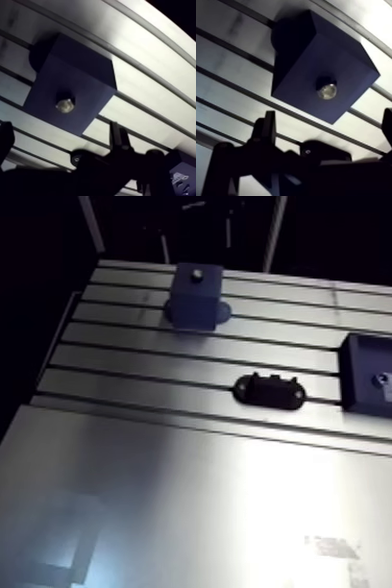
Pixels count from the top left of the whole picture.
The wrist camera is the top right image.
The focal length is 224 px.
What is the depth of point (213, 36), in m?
0.25
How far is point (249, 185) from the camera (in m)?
0.43
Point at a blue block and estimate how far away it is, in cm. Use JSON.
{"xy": [307, 53], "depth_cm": 18.2}
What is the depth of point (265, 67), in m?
0.28
